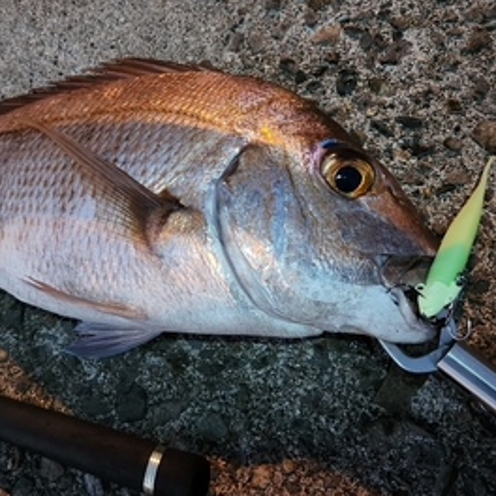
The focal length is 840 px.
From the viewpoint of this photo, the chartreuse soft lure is 0.437 m away.
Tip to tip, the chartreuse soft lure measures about 0.090 m.
